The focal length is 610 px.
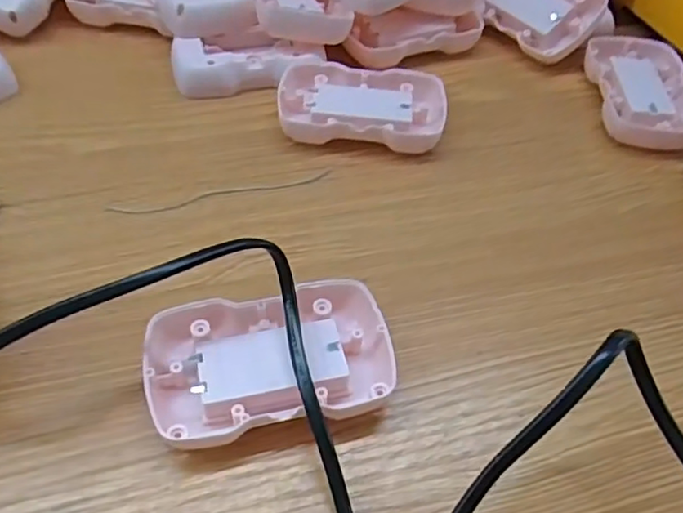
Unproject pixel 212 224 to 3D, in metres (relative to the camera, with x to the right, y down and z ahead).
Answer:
(-0.059, -0.015, 0.279)

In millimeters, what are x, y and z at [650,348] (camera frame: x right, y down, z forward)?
(130, 39, 256)

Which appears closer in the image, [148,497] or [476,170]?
[148,497]

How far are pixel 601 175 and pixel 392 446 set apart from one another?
192mm

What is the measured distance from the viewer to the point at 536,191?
0.311 m

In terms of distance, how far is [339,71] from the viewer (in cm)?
34.0

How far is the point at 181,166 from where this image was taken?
303 mm

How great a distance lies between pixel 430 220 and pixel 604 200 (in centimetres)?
9.2

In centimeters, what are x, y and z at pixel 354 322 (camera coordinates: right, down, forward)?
(0.5, 2.7, 24.6)

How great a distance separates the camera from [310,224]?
0.934 feet

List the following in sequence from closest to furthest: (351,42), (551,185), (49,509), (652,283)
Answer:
(49,509) < (652,283) < (551,185) < (351,42)

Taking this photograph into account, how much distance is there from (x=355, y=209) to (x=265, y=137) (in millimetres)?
69

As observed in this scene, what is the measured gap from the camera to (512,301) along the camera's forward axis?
10.43 inches

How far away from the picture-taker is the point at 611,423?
23.6cm

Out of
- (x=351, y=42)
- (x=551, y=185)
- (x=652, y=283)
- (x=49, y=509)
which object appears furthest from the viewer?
(x=351, y=42)

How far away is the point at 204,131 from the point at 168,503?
0.191m

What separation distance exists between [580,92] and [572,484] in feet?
0.799

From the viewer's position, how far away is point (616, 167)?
0.326m

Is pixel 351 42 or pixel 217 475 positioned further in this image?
pixel 351 42

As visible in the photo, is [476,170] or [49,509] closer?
[49,509]

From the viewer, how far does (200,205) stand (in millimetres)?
287

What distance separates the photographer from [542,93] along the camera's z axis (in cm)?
36.5

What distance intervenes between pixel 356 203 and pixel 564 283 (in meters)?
0.103
